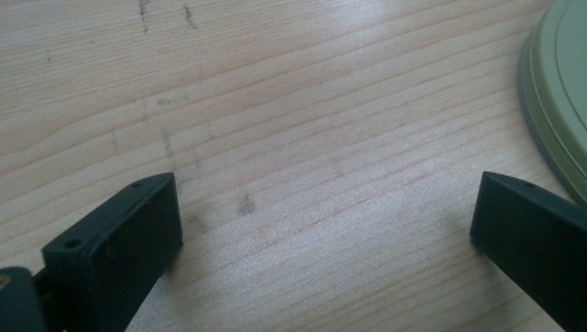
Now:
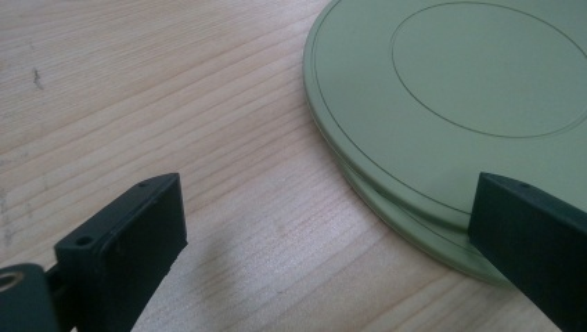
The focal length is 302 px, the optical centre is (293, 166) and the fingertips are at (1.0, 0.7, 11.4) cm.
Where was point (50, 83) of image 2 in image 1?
[204, 23]
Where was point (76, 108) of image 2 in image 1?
[235, 54]
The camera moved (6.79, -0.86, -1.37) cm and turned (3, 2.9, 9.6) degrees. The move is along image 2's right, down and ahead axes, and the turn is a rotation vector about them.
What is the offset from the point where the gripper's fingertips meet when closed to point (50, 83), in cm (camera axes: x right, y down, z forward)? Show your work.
In image 1: (204, 23)
Lens distortion: small
With the camera's turn undone = (204, 23) rotated by (-3, -2.9, -9.6) degrees = (168, 57)
Parallax in x = 168 − 50 = 118 px
Pixels from centre = 168 − 293 = -125 px
Depth = (focal length × move right − pixels from centre × move ahead) / parallax = (302 × 6.79 − (-125) × (-1.37)) / 118 = (2050.58 − 171.25) / 118 = 1879.33 / 118 = 15.9 cm
Right of the camera ≈ -13.0 cm
Down from the camera ≈ -4.4 cm
From the fingertips = (right, down, depth) − fingertips = (-13.0, -4.4, 15.9) − (1.0, 0.7, 11.4) = (-14.0, -5.1, 4.5) cm
Between the fingers? no
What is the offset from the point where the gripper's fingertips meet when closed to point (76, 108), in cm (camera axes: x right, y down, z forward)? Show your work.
In image 1: (235, 54)
Lens distortion: small
With the camera's turn undone = (235, 54) rotated by (-3, -2.9, -9.6) degrees = (204, 83)
Parallax in x = 204 − 76 = 128 px
Pixels from centre = 204 − 293 = -89 px
Depth = (focal length × move right − pixels from centre × move ahead) / parallax = (302 × 6.79 − (-89) × (-1.37)) / 128 = (2050.58 − 121.93) / 128 = 1928.65 / 128 = 15.1 cm
Right of the camera ≈ -11.0 cm
Down from the camera ≈ -2.9 cm
From the fingertips = (right, down, depth) − fingertips = (-11.0, -2.9, 15.1) − (1.0, 0.7, 11.4) = (-12.0, -3.6, 3.7) cm
Between the fingers? no
